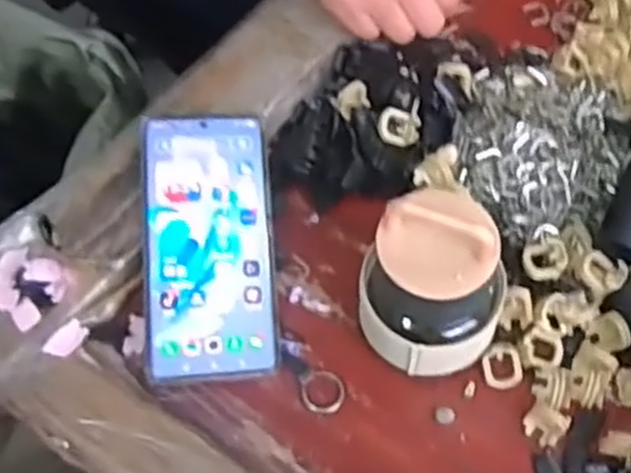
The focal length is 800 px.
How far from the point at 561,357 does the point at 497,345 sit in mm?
38

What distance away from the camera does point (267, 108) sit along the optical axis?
0.531 m

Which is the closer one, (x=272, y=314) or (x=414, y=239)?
(x=414, y=239)

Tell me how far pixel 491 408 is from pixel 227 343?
0.156 metres

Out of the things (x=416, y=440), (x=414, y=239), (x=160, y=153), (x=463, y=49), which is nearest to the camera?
(x=414, y=239)

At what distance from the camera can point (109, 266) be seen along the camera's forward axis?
482 mm

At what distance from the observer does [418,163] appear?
51.9cm

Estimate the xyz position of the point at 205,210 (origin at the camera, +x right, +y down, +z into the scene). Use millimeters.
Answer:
(-66, -16, 489)

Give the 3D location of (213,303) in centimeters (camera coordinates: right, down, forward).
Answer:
(-5.9, 3.9, 47.6)

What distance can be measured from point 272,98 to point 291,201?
0.071 meters

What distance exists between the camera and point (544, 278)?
46.9 centimetres

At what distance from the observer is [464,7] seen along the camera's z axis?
602mm

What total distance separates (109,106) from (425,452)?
1.329ft

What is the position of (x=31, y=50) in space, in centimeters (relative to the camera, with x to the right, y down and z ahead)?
(-26.6, -17.5, 76.4)

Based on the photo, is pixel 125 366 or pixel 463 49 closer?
pixel 125 366

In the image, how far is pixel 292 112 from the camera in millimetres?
545

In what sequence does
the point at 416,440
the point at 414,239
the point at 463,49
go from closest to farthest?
the point at 414,239 → the point at 416,440 → the point at 463,49

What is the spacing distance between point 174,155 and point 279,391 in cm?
15.7

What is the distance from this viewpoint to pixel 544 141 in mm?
510

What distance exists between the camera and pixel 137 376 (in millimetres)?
473

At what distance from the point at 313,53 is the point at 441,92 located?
9.1 cm

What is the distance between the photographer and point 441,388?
0.463 metres

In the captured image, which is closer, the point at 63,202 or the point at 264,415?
the point at 264,415
